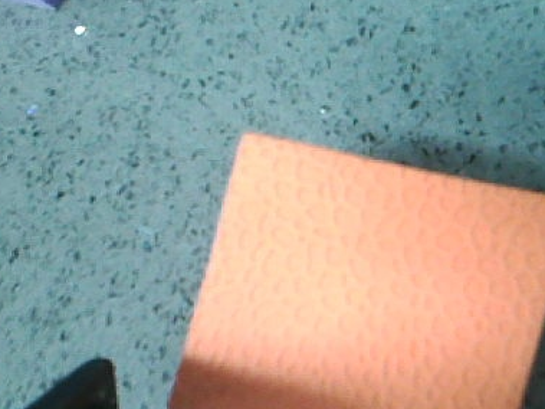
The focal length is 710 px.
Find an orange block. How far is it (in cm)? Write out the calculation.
Location: (373, 303)
Edge pixels: (202, 289), (527, 377)
Span in the image = √((527 - 202)² + (377 - 289)²) = 337 px
True span ≈ 5.7 cm
Depth = focal length × true span / span in the image = 710 × 5.7 / 337 = 12.0 cm
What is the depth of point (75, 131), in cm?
20.7
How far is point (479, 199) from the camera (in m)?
0.119
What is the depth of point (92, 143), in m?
0.205
